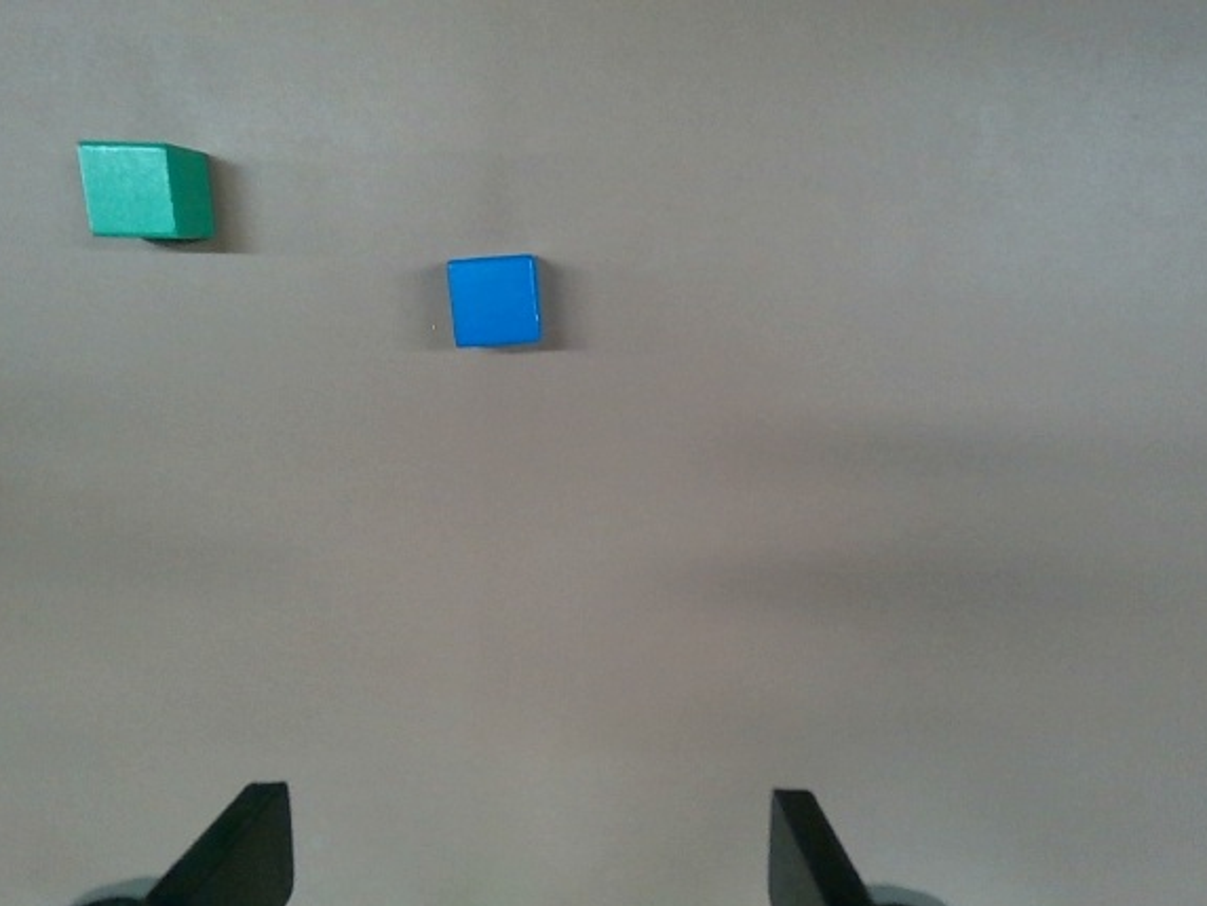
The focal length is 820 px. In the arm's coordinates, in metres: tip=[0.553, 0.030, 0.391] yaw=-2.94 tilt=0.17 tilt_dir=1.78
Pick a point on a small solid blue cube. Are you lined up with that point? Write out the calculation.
Small solid blue cube: at (492, 290)
Spot straight below the gripper: (570, 432)
Gap right in the image ≈ -0.042 m
Gap up in the image ≈ 0.093 m
Image right, in the arm's axes = (cos(yaw), sin(yaw)) = (cos(-2.94), sin(-2.94)) = (-0.980, -0.200)
Image up, in the arm's axes = (-sin(yaw), cos(yaw)) = (0.200, -0.980)
Move = gap right × image right + gap up × image up = -0.042 × (-0.980, -0.200) + 0.093 × (0.200, -0.980) = (0.060, -0.083) m
Goal = tip + move = (0.553, 0.030) + (0.060, -0.083) = (0.613, -0.053) m
Distance to move = √(0.060² + (-0.083)²) = 0.102 m
Lined up (within 0.02 m)? 0.102 ≥ 0.02, so no
